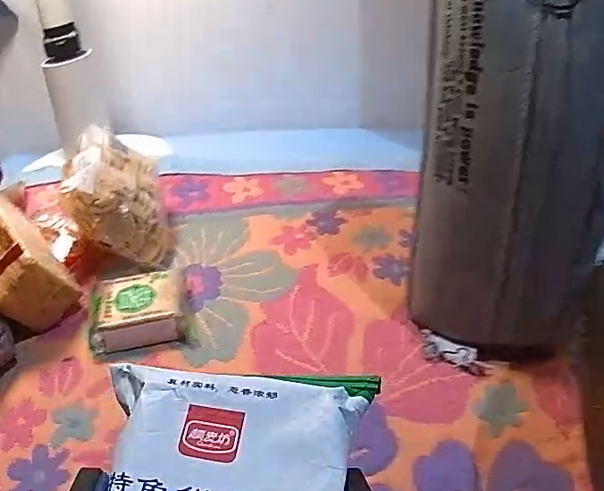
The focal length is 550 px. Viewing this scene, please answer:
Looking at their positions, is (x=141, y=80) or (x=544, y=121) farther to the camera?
(x=141, y=80)

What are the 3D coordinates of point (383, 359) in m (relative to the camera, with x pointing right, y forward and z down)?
(0.041, 0.268, 0.055)

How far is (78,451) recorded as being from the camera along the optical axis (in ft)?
0.737

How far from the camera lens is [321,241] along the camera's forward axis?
1.157ft

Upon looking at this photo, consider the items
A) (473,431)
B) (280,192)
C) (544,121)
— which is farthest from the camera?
(280,192)

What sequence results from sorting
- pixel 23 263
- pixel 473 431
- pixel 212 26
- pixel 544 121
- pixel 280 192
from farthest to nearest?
pixel 212 26
pixel 280 192
pixel 23 263
pixel 473 431
pixel 544 121

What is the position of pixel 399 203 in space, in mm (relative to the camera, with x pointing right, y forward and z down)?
(70, 391, -31)

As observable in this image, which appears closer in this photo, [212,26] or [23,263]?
[23,263]

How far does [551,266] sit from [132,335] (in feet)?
0.695

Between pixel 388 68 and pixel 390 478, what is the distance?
0.402 metres

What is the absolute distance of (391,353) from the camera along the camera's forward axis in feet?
0.888

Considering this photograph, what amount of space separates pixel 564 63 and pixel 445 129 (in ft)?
0.208

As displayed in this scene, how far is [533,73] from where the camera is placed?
0.202 meters

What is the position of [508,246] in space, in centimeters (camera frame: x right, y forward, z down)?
(9.2, 23.3, -0.2)

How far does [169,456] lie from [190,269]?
236 millimetres

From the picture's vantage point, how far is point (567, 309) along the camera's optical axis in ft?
0.785

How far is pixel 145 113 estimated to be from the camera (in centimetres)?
53.6

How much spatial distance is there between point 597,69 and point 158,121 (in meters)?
0.439

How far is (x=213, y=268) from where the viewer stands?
336 mm

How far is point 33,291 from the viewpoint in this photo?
0.269 metres

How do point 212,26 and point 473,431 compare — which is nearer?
point 473,431

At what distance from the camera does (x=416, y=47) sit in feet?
1.627
